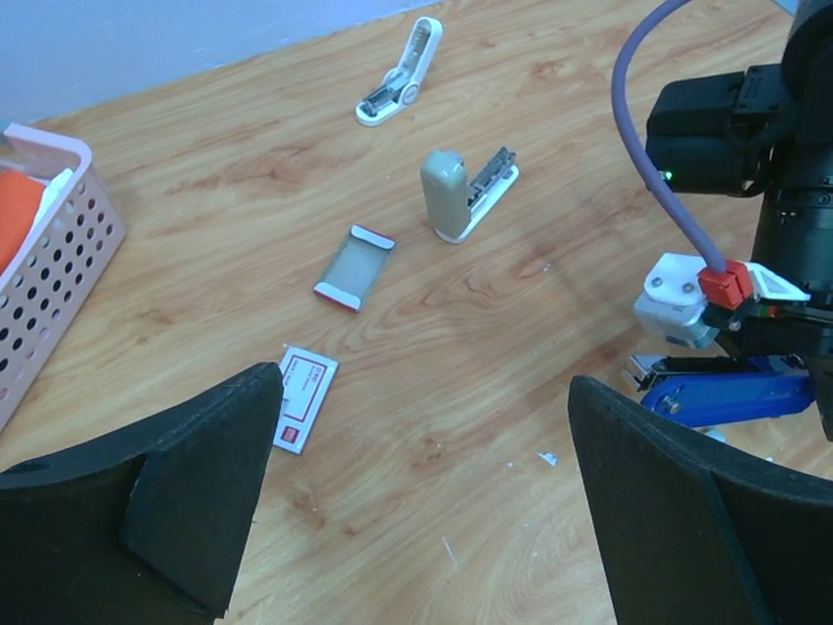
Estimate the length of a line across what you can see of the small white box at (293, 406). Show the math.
Real span ~ 6.7 cm
Opposite edges: (279, 447), (313, 353)
Span in pixels = sqrt((313 - 279)**2 + (447 - 353)**2) = 100 px
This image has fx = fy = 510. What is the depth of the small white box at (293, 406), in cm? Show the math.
Depth = focal length * real span / span in pixels = 510 * 6.7 / 100 = 34.2 cm
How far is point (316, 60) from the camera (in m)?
0.523
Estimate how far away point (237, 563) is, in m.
0.118
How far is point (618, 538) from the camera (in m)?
0.108
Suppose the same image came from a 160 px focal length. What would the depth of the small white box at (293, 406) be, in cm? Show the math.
Depth = focal length * real span / span in pixels = 160 * 6.7 / 100 = 10.7 cm
